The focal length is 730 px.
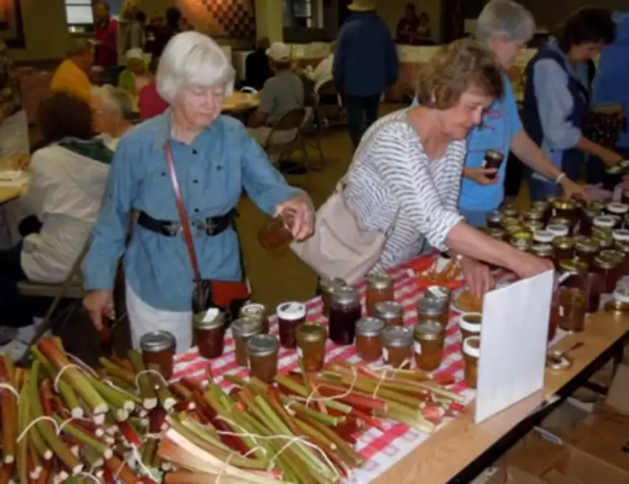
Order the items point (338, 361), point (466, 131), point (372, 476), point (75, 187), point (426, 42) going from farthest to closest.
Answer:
point (426, 42), point (75, 187), point (466, 131), point (338, 361), point (372, 476)

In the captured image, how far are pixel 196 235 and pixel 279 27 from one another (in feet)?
33.2

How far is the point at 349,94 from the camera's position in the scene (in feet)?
22.6

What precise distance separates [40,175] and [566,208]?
6.94 feet

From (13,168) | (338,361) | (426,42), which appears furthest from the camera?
(426,42)

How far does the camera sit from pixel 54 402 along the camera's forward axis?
4.56 ft

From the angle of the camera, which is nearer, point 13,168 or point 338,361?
point 338,361

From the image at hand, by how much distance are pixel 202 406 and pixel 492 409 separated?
61 cm

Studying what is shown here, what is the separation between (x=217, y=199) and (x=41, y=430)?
3.19ft

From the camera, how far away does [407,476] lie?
4.48 feet

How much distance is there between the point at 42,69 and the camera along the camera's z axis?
1084 cm

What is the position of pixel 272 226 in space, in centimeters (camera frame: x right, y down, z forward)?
(-12, -4, 204)

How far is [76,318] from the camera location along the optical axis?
156 inches

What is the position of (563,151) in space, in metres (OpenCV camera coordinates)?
(1.16, -0.42, 3.40)

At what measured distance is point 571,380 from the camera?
5.71ft

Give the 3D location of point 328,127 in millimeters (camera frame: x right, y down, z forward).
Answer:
(183, -1488, 9469)

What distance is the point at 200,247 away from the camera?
2150 mm

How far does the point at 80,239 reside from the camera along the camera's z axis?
319 centimetres

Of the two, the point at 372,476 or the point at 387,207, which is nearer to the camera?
the point at 372,476

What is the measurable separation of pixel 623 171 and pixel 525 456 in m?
1.88

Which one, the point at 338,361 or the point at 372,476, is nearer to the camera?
the point at 372,476

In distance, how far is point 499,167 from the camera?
2.77 m

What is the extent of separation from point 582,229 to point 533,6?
11491 millimetres
